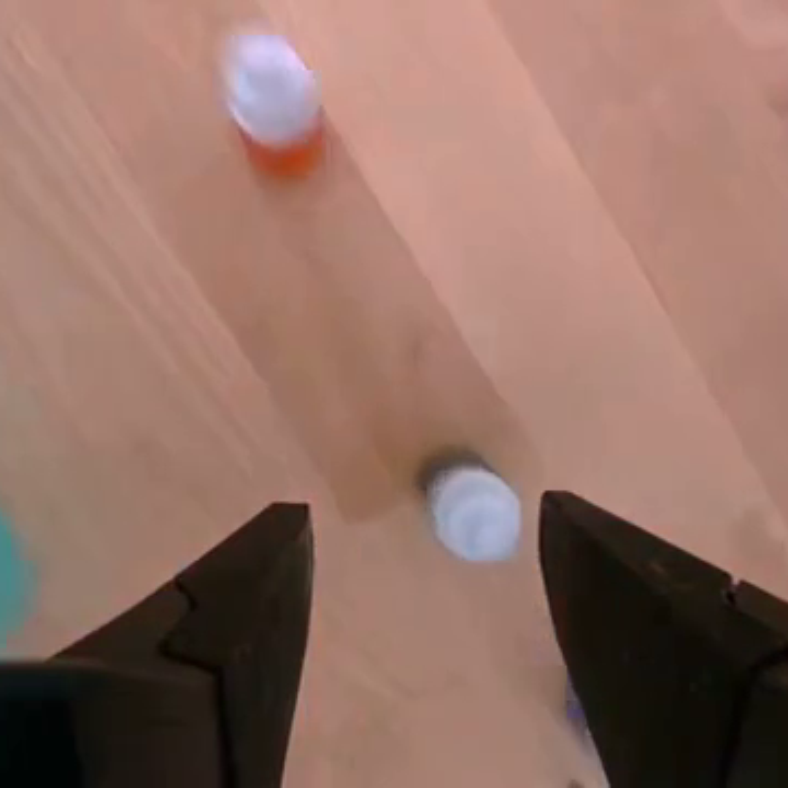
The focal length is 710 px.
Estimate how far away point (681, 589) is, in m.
0.07
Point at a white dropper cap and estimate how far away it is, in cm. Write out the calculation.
Position in the image: (272, 84)
Edge pixels: (226, 89), (316, 89)
Size in pixels = 316 - 226 = 90 px
Actual size ≈ 1.9 cm
Distance = focal length × actual size / size in pixels = 710 × 1.9 / 90 = 15.0 cm
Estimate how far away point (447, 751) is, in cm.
18.8
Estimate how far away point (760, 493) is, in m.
0.18
